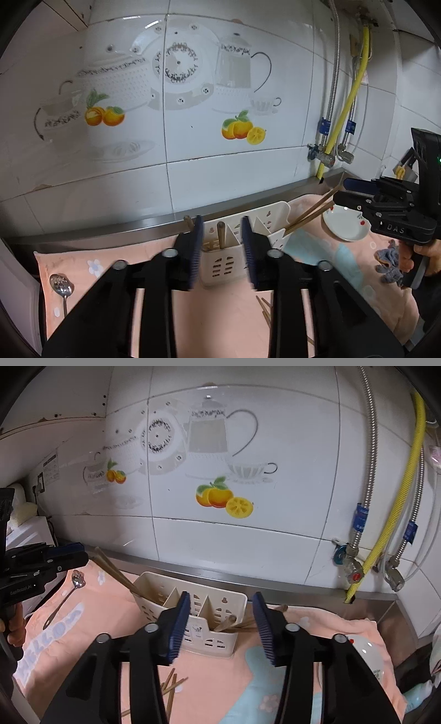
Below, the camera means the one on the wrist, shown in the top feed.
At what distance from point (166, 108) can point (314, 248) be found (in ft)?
1.544

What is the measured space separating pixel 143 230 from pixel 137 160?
132mm

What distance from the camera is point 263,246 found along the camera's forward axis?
89 millimetres

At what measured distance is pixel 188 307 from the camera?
0.251m

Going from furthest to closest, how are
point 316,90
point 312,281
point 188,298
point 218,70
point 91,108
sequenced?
point 316,90 → point 188,298 → point 218,70 → point 91,108 → point 312,281

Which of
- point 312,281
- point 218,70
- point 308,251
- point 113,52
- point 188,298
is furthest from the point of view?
point 308,251

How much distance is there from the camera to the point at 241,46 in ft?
0.728

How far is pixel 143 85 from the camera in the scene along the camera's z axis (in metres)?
0.198

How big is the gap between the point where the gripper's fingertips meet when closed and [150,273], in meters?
0.074

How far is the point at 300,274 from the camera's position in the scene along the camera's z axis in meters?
0.066

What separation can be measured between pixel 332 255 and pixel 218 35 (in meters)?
0.552

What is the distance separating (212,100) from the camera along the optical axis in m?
0.255

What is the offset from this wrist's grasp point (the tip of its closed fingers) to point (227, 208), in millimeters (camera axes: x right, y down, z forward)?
(12, 30, 221)

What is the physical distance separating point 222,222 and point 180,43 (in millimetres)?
297

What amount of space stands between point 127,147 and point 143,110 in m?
0.063

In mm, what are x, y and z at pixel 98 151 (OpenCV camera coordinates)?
(-192, -42, 209)

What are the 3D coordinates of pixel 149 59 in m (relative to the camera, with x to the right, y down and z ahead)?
(-0.103, -0.168, 0.181)

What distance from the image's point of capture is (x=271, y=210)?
1.079 ft

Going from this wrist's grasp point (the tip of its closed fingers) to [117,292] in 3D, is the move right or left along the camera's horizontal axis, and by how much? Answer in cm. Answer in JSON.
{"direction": "left", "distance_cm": 4.4}

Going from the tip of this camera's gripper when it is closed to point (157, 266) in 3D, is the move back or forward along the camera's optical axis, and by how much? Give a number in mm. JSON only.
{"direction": "back", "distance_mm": 61}

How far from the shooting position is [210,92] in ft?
0.808

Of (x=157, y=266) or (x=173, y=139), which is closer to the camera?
(x=157, y=266)

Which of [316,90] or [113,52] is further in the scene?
[316,90]

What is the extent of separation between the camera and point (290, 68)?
27.9 cm

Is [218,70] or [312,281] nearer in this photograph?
[312,281]

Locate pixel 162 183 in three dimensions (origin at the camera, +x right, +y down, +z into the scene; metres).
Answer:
(-0.106, 0.010, 0.287)

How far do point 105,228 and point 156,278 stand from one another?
29.0cm
